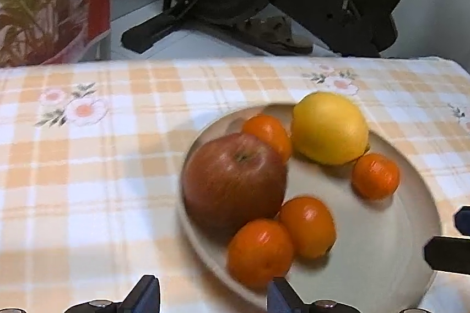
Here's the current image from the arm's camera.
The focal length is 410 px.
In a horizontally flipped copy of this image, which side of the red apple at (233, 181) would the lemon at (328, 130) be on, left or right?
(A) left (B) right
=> A
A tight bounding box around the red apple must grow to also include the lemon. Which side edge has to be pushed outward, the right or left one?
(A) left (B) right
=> B
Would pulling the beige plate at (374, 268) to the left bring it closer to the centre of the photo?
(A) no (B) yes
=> B
